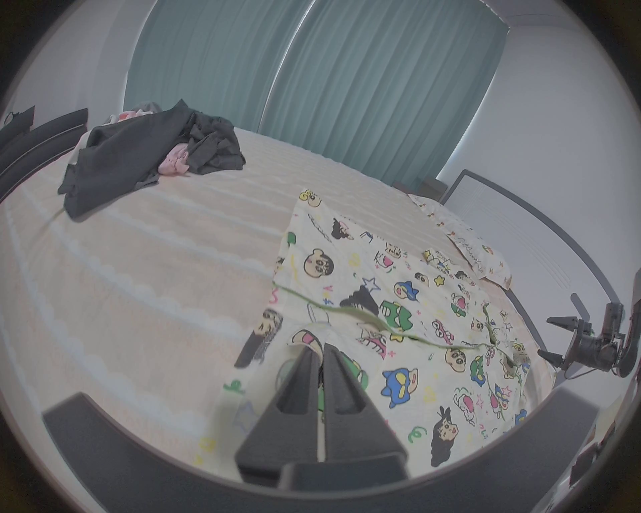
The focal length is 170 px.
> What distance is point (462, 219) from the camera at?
100.9 centimetres.
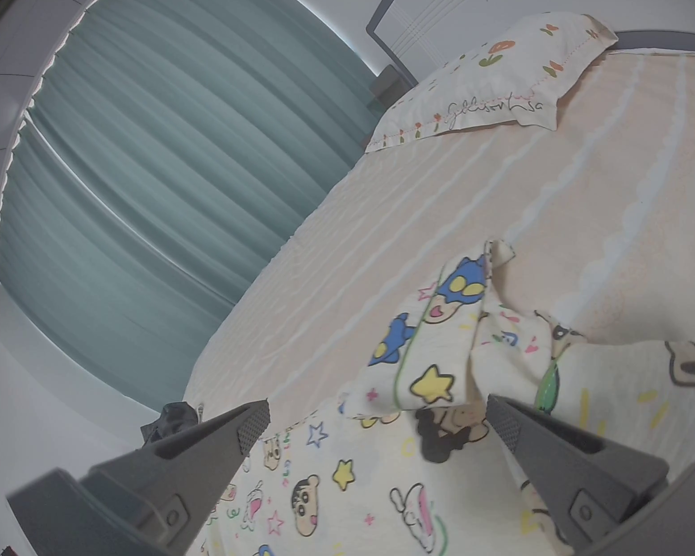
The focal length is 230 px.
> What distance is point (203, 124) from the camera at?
104.0 centimetres.
